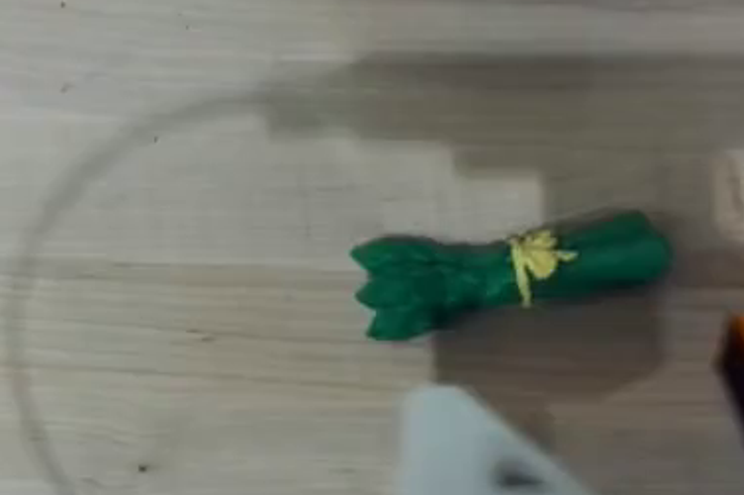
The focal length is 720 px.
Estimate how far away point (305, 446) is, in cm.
26.1
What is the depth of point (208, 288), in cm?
25.2
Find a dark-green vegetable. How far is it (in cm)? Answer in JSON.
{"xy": [507, 268], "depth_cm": 23.0}
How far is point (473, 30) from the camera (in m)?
0.24
